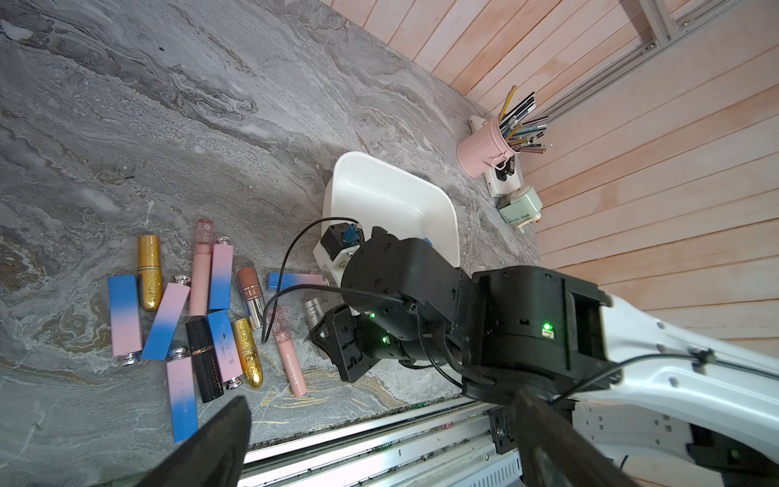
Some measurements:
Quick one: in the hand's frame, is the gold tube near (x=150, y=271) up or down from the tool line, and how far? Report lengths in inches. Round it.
down by 2
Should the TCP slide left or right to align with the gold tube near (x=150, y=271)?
left
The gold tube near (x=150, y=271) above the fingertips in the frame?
yes
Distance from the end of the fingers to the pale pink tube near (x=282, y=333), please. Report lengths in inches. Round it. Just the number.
10
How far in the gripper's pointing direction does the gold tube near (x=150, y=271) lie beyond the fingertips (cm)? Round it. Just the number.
17
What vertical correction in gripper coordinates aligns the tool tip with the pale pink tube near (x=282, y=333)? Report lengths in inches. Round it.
down by 6
